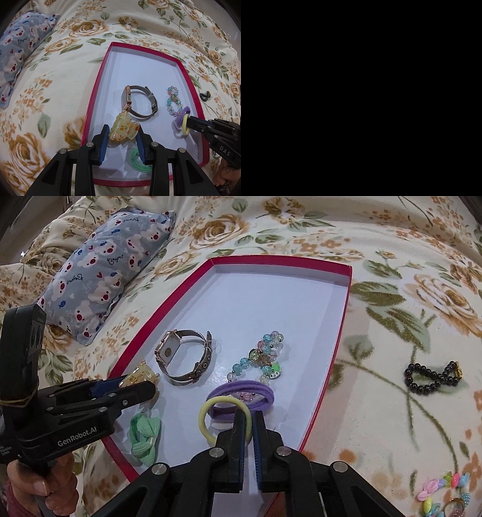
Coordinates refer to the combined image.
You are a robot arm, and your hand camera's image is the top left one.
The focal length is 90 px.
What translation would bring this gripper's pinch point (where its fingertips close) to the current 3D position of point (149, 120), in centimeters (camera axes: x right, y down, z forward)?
(4.5, -0.6, 1.4)

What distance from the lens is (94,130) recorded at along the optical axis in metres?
0.12

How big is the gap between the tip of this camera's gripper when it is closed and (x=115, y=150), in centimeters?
3.5

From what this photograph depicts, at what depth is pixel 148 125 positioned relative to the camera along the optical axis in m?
0.14

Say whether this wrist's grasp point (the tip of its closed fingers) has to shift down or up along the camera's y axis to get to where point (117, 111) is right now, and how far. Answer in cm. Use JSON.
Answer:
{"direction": "up", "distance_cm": 2.2}

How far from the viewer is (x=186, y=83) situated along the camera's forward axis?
0.650 ft

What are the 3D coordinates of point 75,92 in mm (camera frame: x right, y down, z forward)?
(-90, -20, 164)

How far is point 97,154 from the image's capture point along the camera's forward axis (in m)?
0.07

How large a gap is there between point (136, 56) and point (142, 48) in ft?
0.10

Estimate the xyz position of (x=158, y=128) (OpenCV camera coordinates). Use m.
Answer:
(0.059, 0.041, 0.140)

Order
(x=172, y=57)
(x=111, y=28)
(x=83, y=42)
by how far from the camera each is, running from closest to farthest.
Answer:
(x=172, y=57) < (x=83, y=42) < (x=111, y=28)

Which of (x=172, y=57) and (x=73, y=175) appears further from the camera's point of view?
(x=172, y=57)

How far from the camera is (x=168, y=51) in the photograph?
0.31 metres

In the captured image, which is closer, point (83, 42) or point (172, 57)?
point (172, 57)

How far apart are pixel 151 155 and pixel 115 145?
0.06 meters

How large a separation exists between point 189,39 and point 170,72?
426mm

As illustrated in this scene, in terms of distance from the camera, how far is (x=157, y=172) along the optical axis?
0.151 feet

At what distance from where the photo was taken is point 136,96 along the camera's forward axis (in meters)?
0.16

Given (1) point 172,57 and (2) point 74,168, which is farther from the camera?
(1) point 172,57

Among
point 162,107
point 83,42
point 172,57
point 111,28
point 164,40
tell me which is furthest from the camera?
point 164,40

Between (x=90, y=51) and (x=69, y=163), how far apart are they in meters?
0.29

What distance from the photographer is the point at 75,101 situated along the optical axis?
0.15 m

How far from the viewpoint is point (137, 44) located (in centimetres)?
30.5

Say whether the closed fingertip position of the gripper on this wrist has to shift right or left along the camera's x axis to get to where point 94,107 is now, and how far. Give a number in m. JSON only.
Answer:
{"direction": "left", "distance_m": 0.041}

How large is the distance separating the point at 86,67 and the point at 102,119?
14.1 cm

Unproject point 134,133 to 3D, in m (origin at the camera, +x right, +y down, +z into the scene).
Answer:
(0.015, 0.037, 0.107)

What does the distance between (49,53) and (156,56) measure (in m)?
0.39
